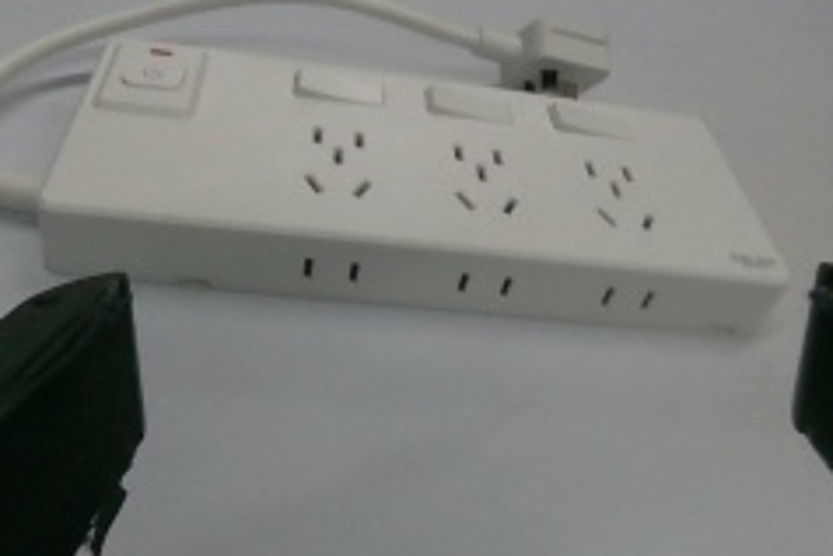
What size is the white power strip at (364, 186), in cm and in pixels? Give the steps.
Actual size ≈ 21.2 cm
Opposite edges: (59, 151), (765, 232)
Size in pixels = √((765 − 59)² + (232 − 151)²) = 711 px
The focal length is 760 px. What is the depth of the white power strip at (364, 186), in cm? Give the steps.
Distance from the camera = focal length × actual size / size in pixels = 760 × 21.2 / 711 = 22.7 cm
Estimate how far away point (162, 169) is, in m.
0.208
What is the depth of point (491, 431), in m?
0.196
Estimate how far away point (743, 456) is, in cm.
20.4
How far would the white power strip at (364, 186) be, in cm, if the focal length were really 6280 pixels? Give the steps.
Distance from the camera = focal length × actual size / size in pixels = 6280 × 21.2 / 711 = 187.3 cm
